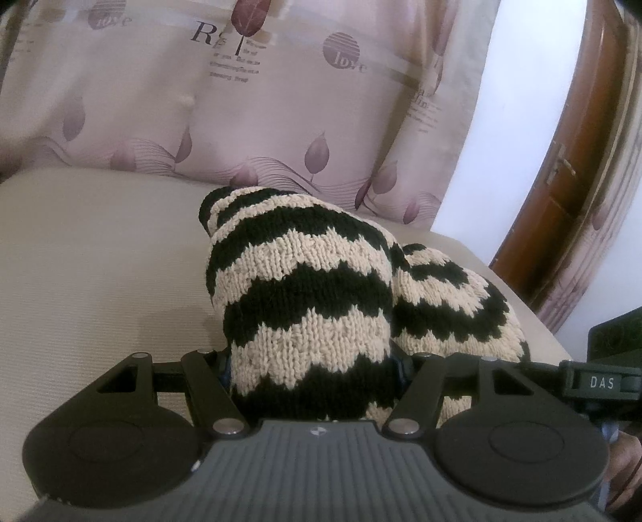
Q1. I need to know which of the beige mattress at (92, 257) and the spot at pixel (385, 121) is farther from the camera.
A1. The spot at pixel (385, 121)

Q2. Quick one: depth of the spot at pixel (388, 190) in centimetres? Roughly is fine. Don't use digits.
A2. Sixty-seven centimetres

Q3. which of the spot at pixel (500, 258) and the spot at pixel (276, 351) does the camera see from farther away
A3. The spot at pixel (500, 258)

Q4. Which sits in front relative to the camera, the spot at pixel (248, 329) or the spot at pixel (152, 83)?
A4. The spot at pixel (248, 329)

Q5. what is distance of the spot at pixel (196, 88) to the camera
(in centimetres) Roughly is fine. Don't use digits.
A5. Forty-two centimetres

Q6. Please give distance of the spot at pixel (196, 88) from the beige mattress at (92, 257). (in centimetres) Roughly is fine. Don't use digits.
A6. Thirty-four centimetres

